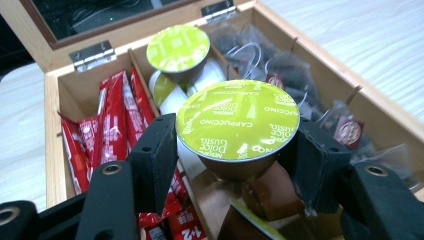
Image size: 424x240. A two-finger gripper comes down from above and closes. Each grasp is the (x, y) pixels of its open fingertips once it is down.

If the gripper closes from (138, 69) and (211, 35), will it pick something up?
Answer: Yes

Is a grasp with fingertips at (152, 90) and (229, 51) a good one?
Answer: No

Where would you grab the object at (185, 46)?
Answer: [[137, 65], [222, 45]]

